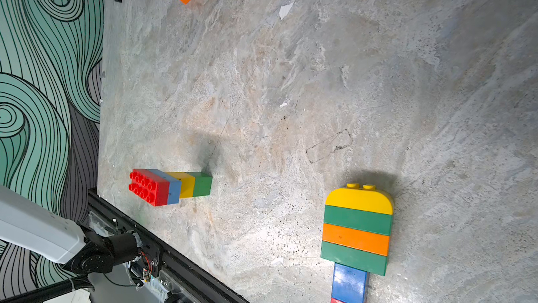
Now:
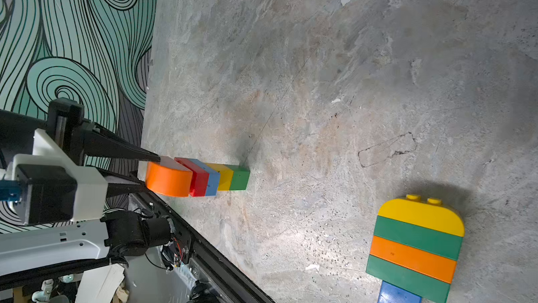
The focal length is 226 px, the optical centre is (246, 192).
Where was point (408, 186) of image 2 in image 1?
[349, 176]
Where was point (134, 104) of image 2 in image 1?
[88, 118]
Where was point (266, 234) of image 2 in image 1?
[232, 235]
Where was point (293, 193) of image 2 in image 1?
[253, 193]
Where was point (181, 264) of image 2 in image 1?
[151, 278]
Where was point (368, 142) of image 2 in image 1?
[313, 140]
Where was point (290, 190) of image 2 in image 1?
[250, 190]
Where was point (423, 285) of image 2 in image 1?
[366, 261]
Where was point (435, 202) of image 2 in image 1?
[369, 188]
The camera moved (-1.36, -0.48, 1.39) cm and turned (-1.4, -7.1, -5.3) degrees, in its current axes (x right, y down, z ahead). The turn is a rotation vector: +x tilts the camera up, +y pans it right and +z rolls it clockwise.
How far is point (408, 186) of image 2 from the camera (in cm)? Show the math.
Same point in image 1: (349, 176)
Lens distortion: small
Corrected for the turn = (349, 176) rotated by (1.4, 7.1, 5.3) degrees = (387, 181)
Parallax in x = 387 - 408 = -21 px
Pixels from centre = 387 - 246 = 141 px
Depth = (focal length · move right - pixels from centre · move ahead) / parallax = (226 · (-1.36) - 141 · 1.39) / (-21) = (-307.36 - 195.99) / (-21) = -503.35 / (-21) = 24.0 cm
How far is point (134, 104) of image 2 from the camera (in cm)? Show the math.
Same point in image 1: (88, 118)
Lens distortion: small, but non-square pixels can throw off triangulation
Estimated depth ≈ 70.4 cm
